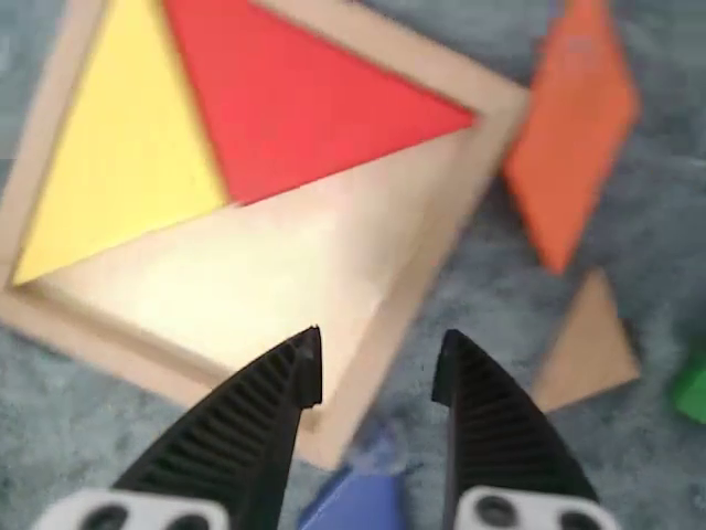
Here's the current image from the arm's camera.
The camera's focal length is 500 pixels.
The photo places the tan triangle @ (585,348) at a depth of 0.147 m.
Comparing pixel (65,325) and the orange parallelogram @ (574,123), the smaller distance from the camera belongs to the orange parallelogram @ (574,123).
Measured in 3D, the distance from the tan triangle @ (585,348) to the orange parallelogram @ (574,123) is 0.064 m.
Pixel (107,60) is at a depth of 0.141 m.
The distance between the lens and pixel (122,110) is 0.143 m.
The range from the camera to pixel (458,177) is 0.143 m.
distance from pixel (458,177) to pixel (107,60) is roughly 0.104 m
